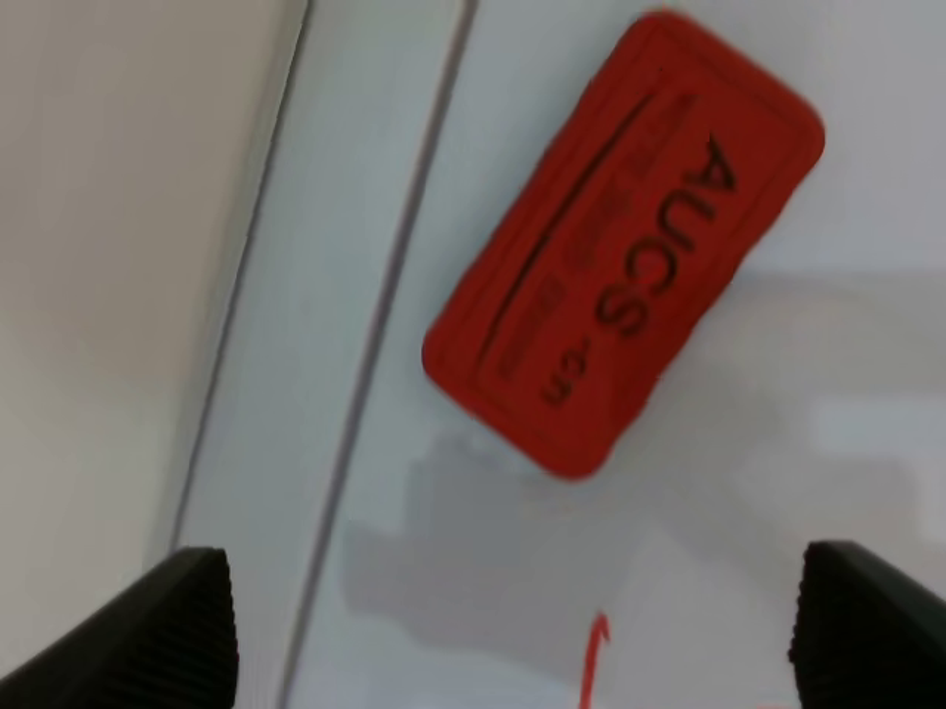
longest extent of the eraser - 106 millimeters
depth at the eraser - 216 millimeters
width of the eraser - 53 millimeters
